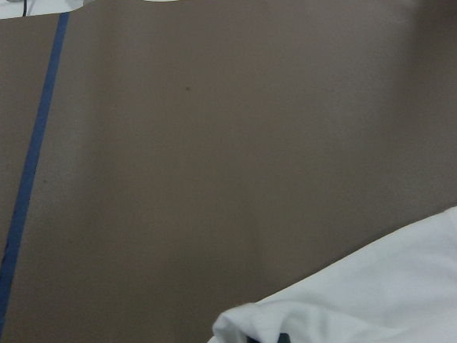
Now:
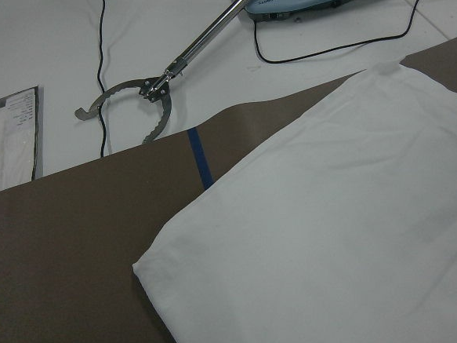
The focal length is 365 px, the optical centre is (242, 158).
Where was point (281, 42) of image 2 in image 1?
out of view
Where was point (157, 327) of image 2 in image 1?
out of view
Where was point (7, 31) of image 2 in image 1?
out of view
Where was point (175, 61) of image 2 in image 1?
out of view
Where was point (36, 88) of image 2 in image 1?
out of view
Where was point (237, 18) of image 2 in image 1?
out of view
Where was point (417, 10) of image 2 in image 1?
out of view
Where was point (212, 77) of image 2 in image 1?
out of view
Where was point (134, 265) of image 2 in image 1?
out of view
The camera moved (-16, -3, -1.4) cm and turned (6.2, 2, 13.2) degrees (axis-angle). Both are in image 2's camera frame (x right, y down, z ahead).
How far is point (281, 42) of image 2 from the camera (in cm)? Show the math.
Match in image 1: out of view, so can't triangulate
Depth by eye ≈ 59.9 cm
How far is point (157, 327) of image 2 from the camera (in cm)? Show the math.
Match in image 1: out of view, so can't triangulate
Depth by eye ≈ 27.1 cm
